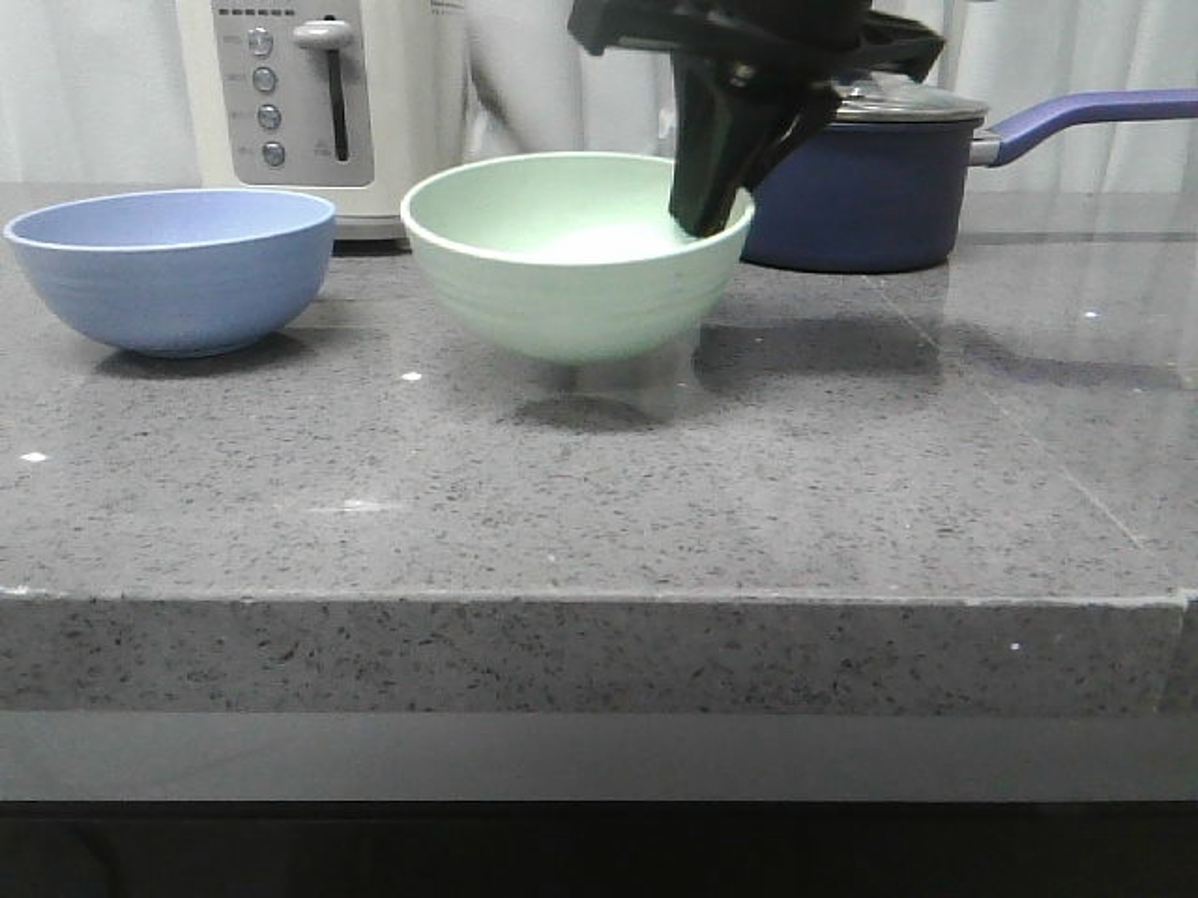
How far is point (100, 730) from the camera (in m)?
0.284
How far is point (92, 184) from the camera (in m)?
0.833
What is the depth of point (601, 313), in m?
0.312
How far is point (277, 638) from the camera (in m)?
0.248
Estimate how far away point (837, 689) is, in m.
0.254
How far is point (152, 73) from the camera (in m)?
0.788
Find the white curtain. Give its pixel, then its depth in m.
(94, 92), 0.799 m
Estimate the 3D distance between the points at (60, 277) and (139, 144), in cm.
53.9
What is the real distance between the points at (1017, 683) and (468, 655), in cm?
15.0
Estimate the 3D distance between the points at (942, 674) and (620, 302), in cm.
15.2
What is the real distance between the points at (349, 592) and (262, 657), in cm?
3.3
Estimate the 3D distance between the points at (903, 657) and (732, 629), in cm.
4.8
